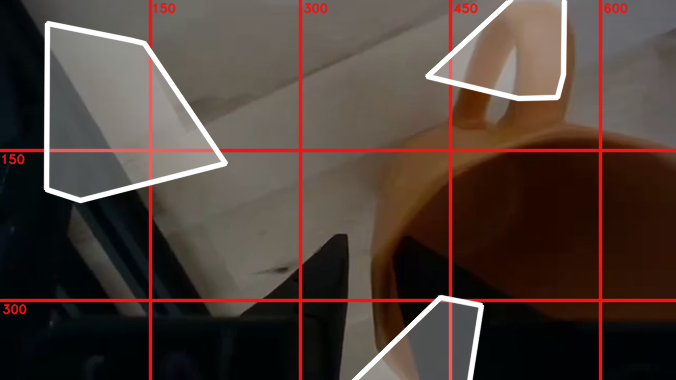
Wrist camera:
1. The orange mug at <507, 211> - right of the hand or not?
Yes.
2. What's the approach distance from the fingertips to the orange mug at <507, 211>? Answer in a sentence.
The axial distance from the jaws to the orange mug at <507, 211> is 4 cm.
